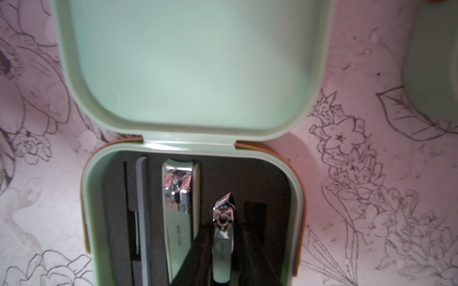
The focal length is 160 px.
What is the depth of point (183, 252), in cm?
9.0
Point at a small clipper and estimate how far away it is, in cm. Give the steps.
Location: (180, 173)
Edges: (164, 220), (198, 220)
Span in pixels = 198 − 164 = 34 px
Real span ≈ 1.8 cm
Depth = focal length × real span ÷ span in pixels = 160 × 1.8 ÷ 34 = 8.5 cm
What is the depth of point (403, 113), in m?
0.083
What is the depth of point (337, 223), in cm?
9.5
